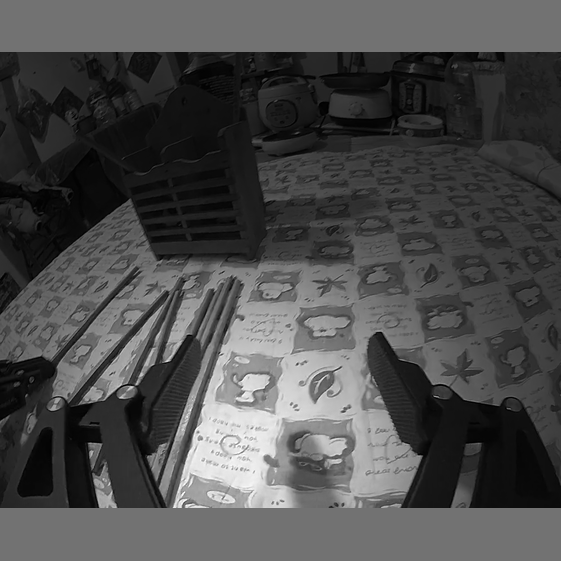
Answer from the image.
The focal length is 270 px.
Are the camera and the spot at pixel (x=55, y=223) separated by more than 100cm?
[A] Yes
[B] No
A
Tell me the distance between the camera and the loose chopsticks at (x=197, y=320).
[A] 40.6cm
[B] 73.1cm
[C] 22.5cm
C
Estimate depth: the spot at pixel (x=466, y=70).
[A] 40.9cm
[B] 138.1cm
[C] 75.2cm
A
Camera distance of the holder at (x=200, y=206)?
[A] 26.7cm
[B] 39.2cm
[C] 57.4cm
A
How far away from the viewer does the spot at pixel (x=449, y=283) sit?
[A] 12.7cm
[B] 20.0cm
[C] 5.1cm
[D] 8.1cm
B
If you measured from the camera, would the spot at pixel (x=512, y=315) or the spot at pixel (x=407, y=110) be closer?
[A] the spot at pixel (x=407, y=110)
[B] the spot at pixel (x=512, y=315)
B
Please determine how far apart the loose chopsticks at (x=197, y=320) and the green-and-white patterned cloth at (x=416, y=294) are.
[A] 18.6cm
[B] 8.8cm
A
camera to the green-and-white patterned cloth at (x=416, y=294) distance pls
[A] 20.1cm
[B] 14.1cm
A
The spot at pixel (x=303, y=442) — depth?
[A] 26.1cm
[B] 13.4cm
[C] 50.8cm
B
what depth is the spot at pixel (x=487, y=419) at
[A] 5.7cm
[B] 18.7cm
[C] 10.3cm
A
